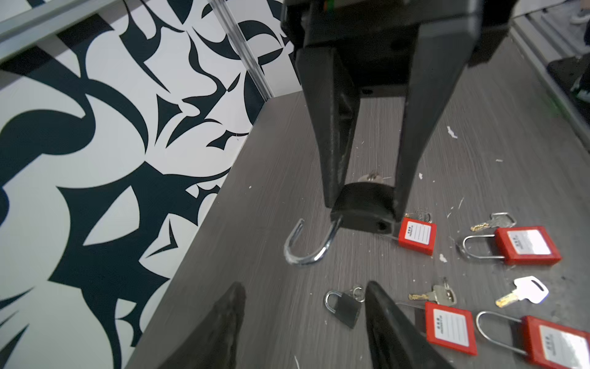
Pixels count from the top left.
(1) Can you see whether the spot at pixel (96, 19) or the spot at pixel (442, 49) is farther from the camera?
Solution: The spot at pixel (96, 19).
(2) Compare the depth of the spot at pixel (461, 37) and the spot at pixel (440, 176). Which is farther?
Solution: The spot at pixel (440, 176).
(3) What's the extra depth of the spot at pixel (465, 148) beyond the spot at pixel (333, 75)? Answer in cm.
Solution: Approx. 27.4 centimetres.
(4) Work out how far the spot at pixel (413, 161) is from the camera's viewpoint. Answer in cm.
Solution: Approx. 9.0 centimetres.
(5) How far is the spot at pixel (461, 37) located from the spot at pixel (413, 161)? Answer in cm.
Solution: Approx. 4.4 centimetres.
